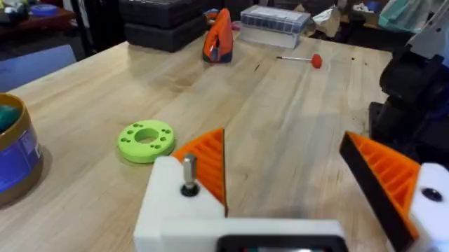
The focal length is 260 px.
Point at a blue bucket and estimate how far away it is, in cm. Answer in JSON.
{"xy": [14, 157], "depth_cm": 29.7}
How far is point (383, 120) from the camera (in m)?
0.440
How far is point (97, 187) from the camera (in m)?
0.346
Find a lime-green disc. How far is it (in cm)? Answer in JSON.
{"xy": [146, 141], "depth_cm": 42.2}
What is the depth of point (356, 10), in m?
1.674
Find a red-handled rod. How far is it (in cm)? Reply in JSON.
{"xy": [313, 60], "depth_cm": 70.4}
